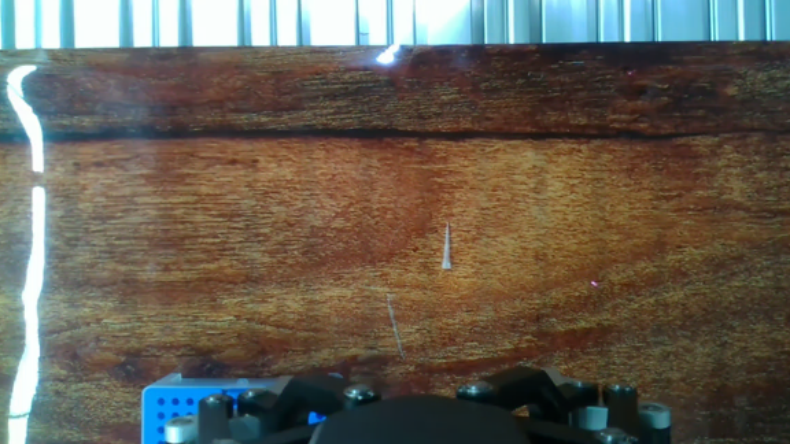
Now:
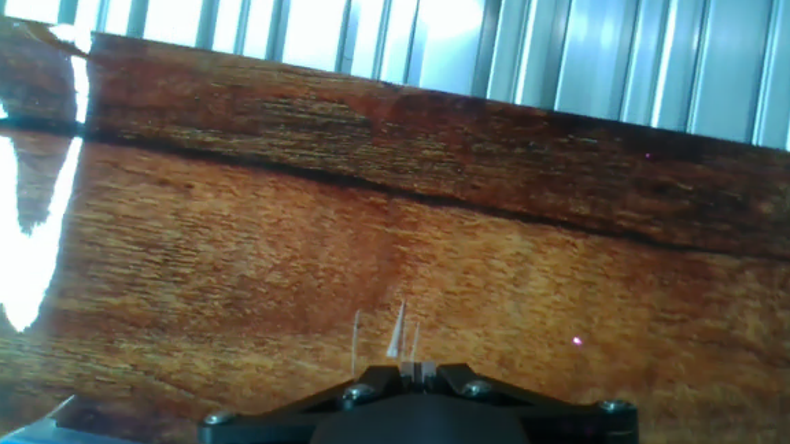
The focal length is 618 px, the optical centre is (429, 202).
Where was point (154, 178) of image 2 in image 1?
[225, 160]
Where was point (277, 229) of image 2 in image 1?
[333, 183]
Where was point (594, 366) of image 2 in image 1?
[613, 246]
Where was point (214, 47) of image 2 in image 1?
[253, 43]
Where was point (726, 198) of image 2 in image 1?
[696, 88]
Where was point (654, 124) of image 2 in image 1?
[627, 40]
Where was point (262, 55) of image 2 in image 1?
[294, 43]
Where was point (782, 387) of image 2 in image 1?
[771, 235]
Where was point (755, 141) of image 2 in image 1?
[712, 39]
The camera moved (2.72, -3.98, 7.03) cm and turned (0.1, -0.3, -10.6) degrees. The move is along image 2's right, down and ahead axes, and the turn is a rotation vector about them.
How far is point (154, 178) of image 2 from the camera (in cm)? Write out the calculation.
In image 1: (225, 160)
Lens distortion: small
Corrected for the turn = (225, 160) rotated by (-0.1, 0.3, 10.6) degrees = (240, 125)
Parallax in x = 240 − 154 = 86 px
Pixels from centre = 240 − 429 = -189 px
Depth = (focal length × move right − pixels from centre × move ahead) ÷ parallax = (618 × 2.72 − (-189) × 7.03) ÷ 86 = (1680.96 − (-1328.67)) ÷ 86 = 3009.63 ÷ 86 = 35.0 cm
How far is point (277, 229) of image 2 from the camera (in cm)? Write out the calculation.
In image 1: (333, 183)
Lens distortion: small
Corrected for the turn = (333, 183) rotated by (-0.1, 0.3, 10.6) degrees = (341, 167)
Parallax in x = 341 − 277 = 64 px
Pixels from centre = 341 − 429 = -88 px
Depth = (focal length × move right − pixels from centre × move ahead) ÷ parallax = (618 × 2.72 − (-88) × 7.03) ÷ 64 = (1680.96 − (-618.64)) ÷ 64 = 2299.6 ÷ 64 = 35.9 cm
